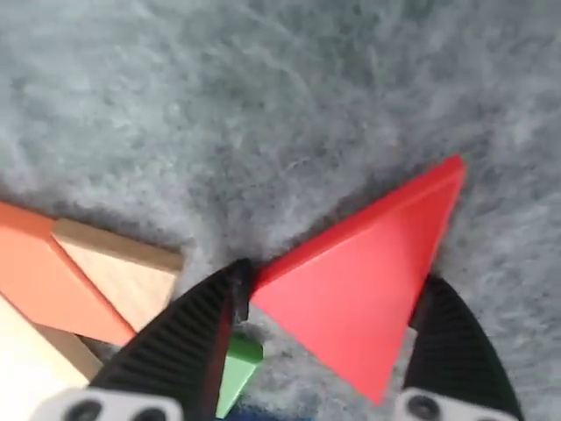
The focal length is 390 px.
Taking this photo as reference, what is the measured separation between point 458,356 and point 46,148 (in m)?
0.109

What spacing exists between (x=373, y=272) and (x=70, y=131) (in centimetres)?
8.6

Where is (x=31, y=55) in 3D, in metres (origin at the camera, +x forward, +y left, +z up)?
(0.086, 0.056, 0.034)

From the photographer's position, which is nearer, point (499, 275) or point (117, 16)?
point (117, 16)

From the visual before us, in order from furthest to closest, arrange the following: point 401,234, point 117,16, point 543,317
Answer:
1. point 543,317
2. point 401,234
3. point 117,16

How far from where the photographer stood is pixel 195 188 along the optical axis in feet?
0.341

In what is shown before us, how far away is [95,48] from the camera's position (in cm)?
8.5

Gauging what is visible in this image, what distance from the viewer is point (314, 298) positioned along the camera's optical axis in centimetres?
11.8

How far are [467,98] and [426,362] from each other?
0.060 meters

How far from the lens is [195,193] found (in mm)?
105

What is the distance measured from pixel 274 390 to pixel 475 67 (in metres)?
0.127

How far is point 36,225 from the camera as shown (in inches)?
4.11

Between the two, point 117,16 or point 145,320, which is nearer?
point 117,16

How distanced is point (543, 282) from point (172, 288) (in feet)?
0.360

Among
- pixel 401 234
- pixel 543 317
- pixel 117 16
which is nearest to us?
pixel 117 16

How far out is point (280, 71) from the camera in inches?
3.44

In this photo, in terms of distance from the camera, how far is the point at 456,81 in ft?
0.286

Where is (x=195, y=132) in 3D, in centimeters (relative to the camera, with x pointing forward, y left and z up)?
(9.5, 2.2, 1.9)

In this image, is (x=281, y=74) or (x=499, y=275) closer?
(x=281, y=74)

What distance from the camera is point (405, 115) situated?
0.301ft

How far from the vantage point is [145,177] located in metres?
0.102

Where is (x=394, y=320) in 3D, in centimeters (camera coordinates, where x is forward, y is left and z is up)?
(12.1, -3.3, -3.4)

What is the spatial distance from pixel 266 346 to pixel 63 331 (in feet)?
0.218
